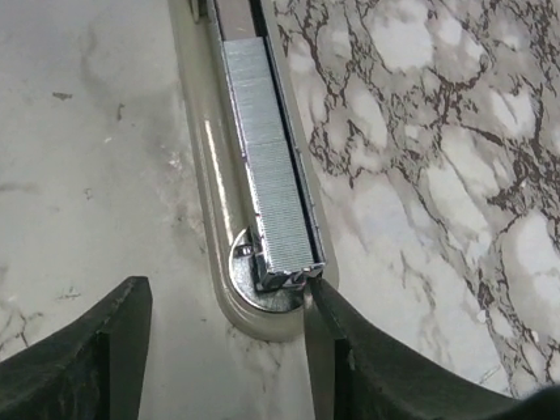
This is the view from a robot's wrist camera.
<question>camera to pixel <241, 275> distance pls</question>
<answer>Roughly 6.7 inches.</answer>
<question>depth of pixel <459, 194></question>
<answer>Depth: 7.4 inches.</answer>
<question>How far off is pixel <284, 38> from whoever took this picture?</question>
<answer>It's about 7.7 inches away.</answer>
<question>How far into the scene is pixel <118, 68>, counting from the camera?</question>
<answer>Its depth is about 7.3 inches.</answer>
<question>Pixel <73, 380> further away than pixel <225, 350>? Yes or no?</question>
<answer>no</answer>
<question>Distance of pixel <110, 232> from the lens?</question>
<answer>6.8 inches.</answer>
